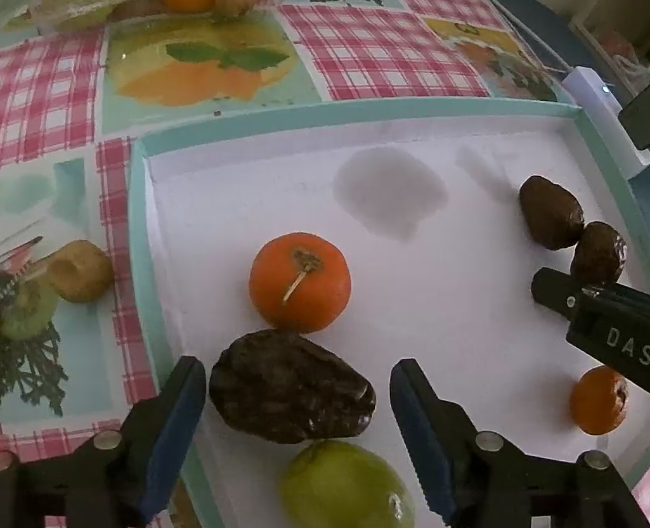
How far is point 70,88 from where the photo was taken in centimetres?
16.3

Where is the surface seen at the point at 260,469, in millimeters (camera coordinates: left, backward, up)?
(22, -127, -75)

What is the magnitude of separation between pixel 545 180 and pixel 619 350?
122 millimetres

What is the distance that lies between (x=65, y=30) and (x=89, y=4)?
4.5cm

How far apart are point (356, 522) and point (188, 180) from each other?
14.6 cm

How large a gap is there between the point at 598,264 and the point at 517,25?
1.052 ft

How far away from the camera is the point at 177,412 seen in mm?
82

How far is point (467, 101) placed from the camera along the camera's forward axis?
0.185m

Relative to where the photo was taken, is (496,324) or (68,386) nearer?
(68,386)

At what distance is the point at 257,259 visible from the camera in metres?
0.134

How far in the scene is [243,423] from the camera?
111mm

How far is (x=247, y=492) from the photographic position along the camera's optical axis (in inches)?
4.83

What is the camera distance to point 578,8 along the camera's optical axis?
0.421 metres

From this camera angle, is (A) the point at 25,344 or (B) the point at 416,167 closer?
(A) the point at 25,344

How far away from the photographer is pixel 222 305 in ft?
0.476

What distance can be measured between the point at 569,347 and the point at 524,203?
0.083 metres

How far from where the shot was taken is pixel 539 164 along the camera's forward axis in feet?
0.740

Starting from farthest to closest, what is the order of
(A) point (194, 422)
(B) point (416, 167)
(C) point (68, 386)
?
1. (B) point (416, 167)
2. (C) point (68, 386)
3. (A) point (194, 422)

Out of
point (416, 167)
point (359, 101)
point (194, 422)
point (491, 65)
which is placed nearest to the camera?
point (194, 422)

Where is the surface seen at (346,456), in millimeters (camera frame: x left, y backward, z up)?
(-8, -110, -60)

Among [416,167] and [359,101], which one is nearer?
[359,101]

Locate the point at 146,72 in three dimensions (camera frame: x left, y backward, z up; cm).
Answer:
(9.6, -17.8, 10.5)

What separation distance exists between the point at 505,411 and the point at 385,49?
227mm
